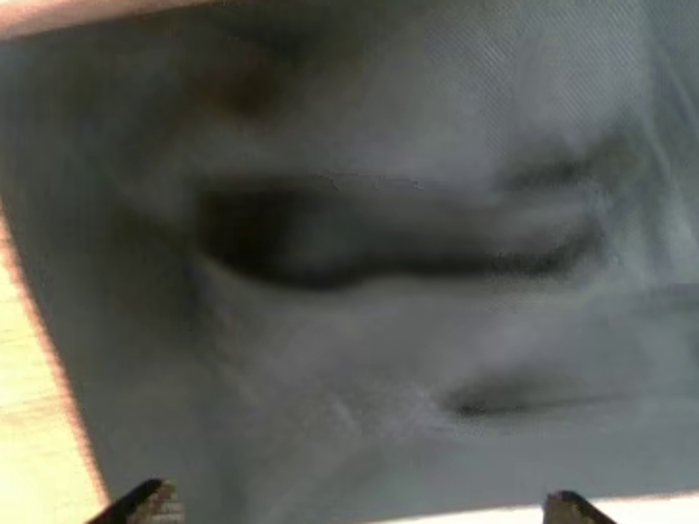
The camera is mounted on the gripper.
Q: how far to strafe and how far to raise or lower to aim at the black garment seen at (491, 220)
(a) 3.8cm to the left; 1.0cm up
(b) 3.8cm to the right; 1.0cm up
A: (b) 3.8cm to the right; 1.0cm up
Q: Determine the axial distance between the fingertips and the black garment seen at (491, 220).
(a) 20.3cm
(b) 2.8cm
(c) 5.4cm
(d) 10.5cm
A: (d) 10.5cm
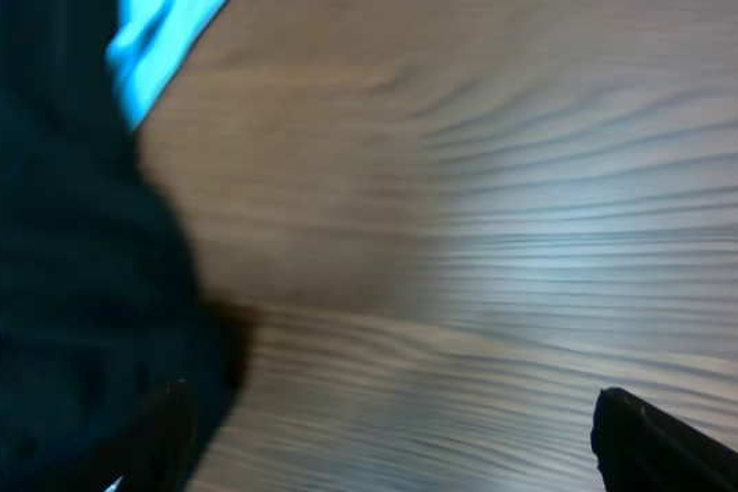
Q: Determine the axial distance between the fingertips and the black garment seen at (86, 327).
(a) 18.0cm
(b) 10.7cm
A: (b) 10.7cm
